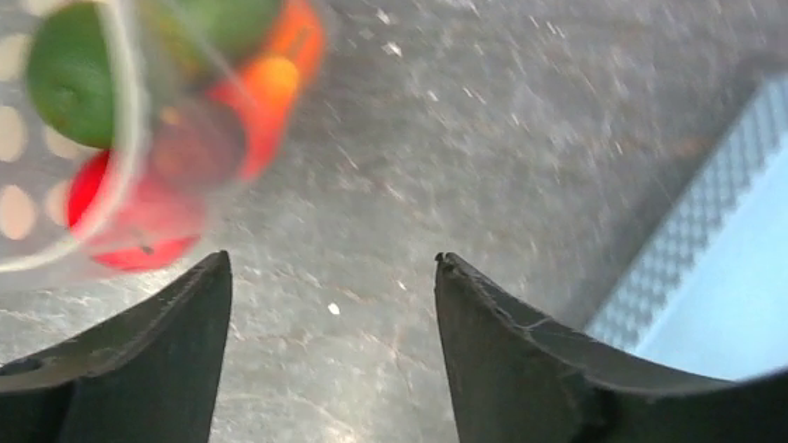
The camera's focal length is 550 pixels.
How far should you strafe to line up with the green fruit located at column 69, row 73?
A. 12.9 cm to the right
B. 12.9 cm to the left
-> B
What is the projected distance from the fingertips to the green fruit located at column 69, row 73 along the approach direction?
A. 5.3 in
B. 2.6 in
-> A
